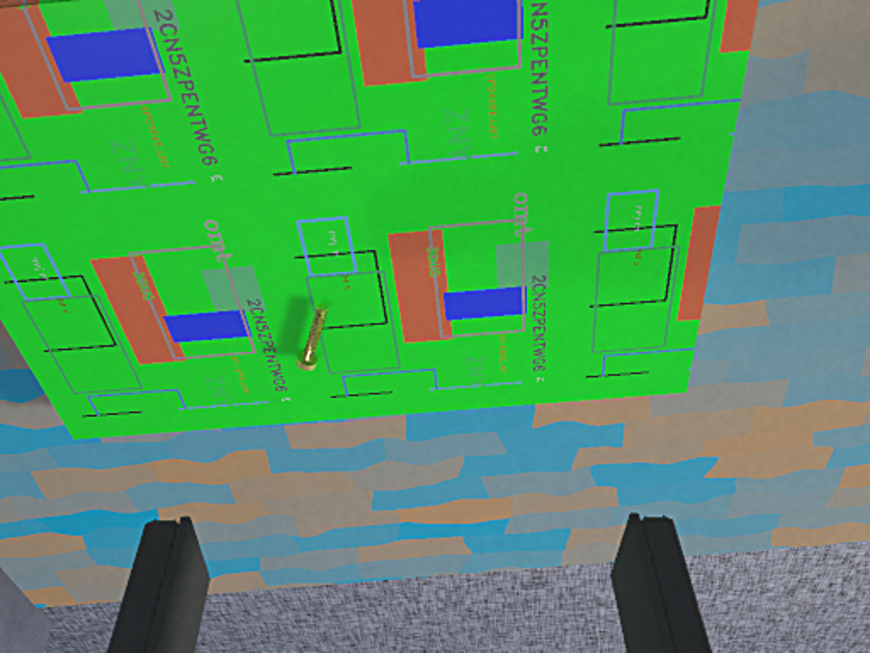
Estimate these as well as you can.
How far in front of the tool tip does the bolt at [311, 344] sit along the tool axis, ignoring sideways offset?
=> roughly 3 in
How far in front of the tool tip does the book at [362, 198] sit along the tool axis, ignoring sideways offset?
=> roughly 3 in
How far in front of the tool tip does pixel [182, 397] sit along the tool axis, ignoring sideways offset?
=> roughly 3 in
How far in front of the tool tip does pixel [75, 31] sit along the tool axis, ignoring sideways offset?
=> roughly 3 in
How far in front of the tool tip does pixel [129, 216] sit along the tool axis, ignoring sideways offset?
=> roughly 3 in
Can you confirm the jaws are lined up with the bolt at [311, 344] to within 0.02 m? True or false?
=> false
